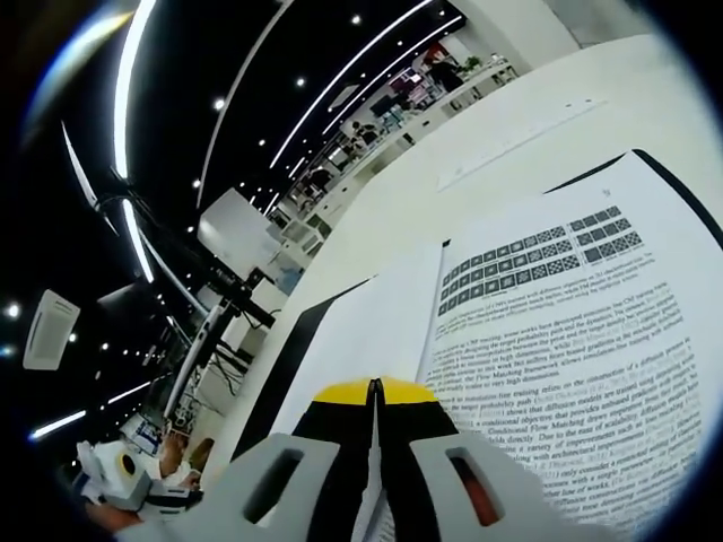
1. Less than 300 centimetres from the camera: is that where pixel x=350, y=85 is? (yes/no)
No.
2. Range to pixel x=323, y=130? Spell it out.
Five hundred six centimetres.
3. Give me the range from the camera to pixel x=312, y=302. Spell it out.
Forty centimetres.
